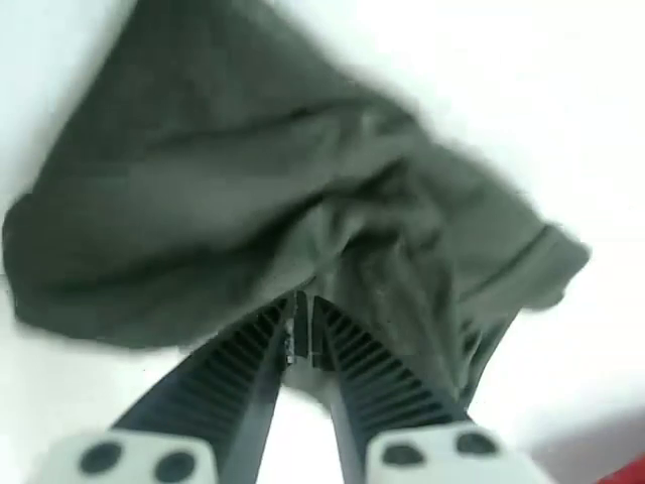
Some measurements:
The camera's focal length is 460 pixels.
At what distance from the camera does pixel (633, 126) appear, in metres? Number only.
0.18
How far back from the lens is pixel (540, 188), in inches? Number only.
7
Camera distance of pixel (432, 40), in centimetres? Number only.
17
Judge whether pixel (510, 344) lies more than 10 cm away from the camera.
Yep.
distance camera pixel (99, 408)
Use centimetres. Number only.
22
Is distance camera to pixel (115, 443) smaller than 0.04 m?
Nope.
